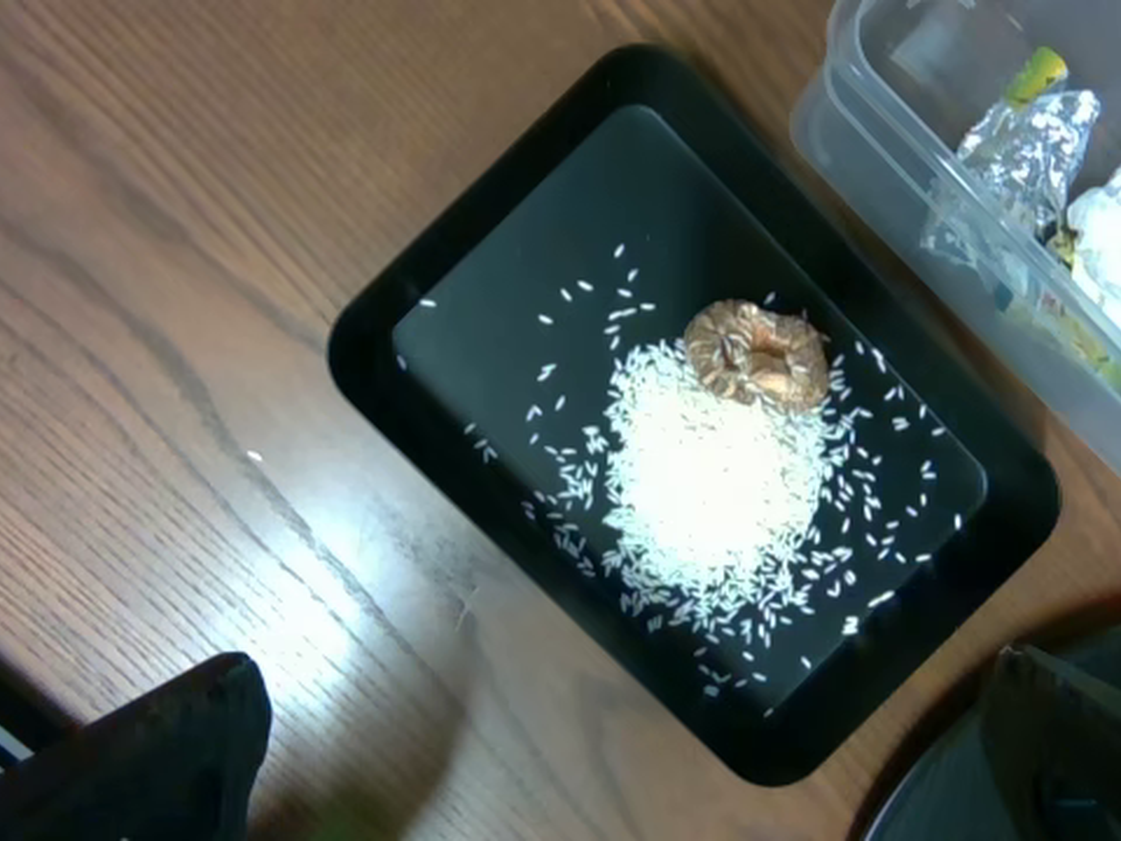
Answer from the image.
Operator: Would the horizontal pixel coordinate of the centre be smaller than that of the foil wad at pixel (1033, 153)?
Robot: yes
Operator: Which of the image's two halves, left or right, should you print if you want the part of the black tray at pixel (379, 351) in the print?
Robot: left
